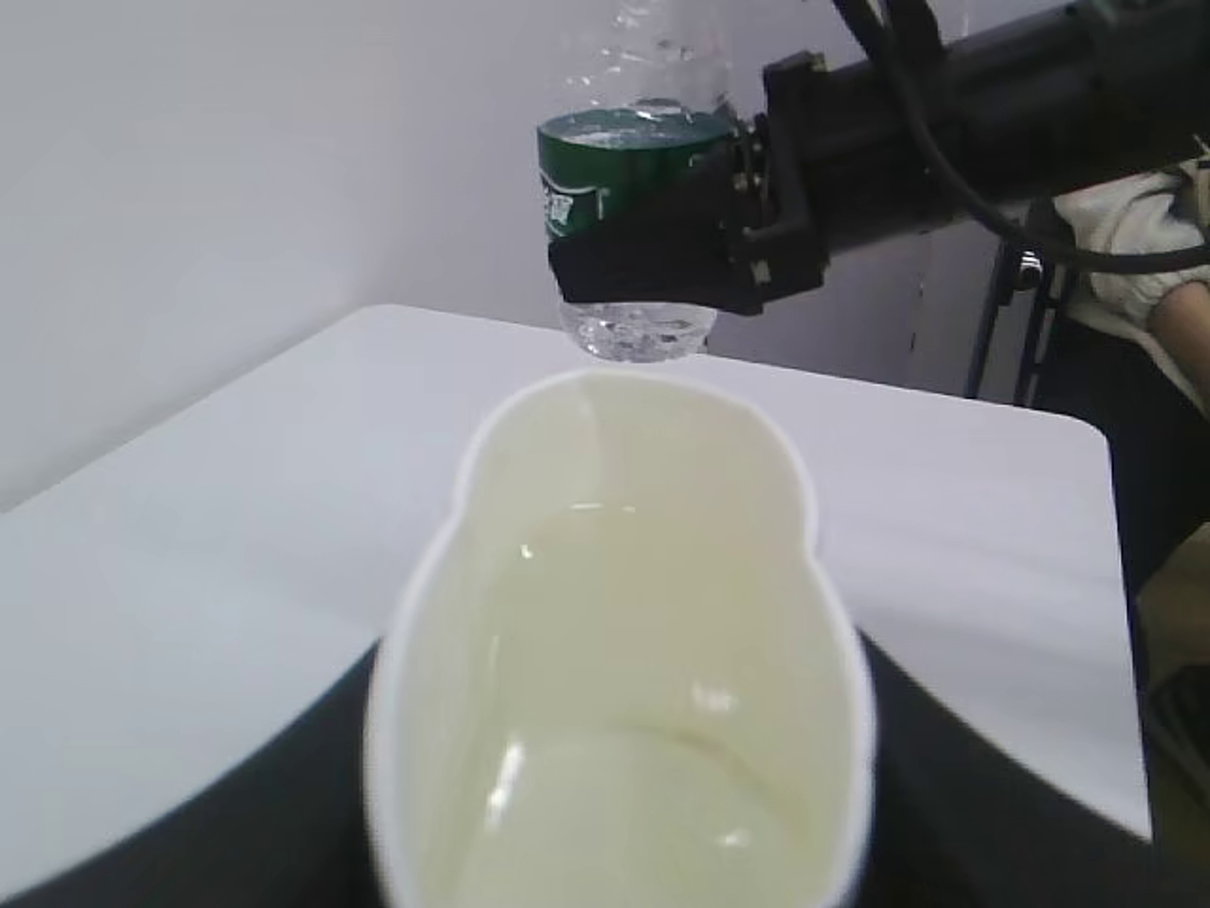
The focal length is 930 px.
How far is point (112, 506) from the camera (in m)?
0.542
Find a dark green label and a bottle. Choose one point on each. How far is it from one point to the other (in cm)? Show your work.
Dark green label: at (594, 178), depth ~ 30.8 cm
Bottle: at (645, 76), depth ~ 29.7 cm
Offset across the image ~ 3.4 cm
Depth offset = 30.8 - 29.7 = 1.1 cm
Distance = sqrt(offset across the image**2 + depth offset**2) = sqrt(3.4**2 + 1.1**2) = 3.6 cm
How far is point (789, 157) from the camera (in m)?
0.278
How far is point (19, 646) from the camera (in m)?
0.439
